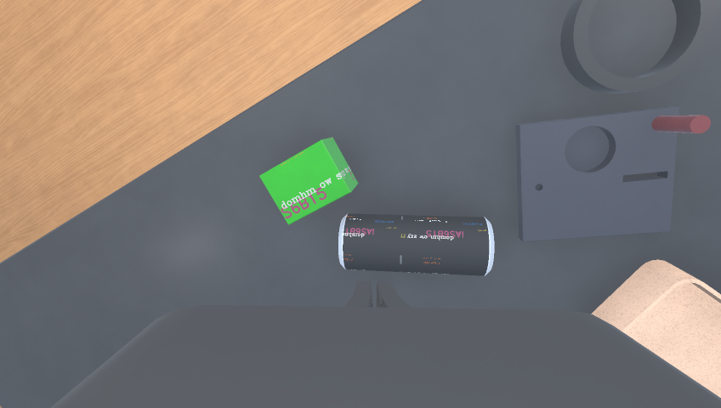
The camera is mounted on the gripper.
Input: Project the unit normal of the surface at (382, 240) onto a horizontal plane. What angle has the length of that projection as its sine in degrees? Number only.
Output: 25
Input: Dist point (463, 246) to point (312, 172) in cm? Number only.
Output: 14.4
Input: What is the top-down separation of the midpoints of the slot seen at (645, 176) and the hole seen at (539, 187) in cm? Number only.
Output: 8.5
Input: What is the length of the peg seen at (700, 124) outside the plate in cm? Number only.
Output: 4.1
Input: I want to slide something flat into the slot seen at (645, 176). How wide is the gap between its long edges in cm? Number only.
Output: 0.6
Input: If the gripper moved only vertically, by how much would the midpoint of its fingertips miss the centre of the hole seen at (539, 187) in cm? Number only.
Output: 13.2
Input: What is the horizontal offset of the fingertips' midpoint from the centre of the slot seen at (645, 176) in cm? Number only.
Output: 21.7
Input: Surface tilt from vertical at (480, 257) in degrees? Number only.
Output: 88
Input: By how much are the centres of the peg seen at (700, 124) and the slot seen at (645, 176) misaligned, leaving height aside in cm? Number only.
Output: 4.4
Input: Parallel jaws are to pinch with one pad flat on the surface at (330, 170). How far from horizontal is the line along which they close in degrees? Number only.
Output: 90
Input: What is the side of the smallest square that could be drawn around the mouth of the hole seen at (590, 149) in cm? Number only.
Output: 4.0
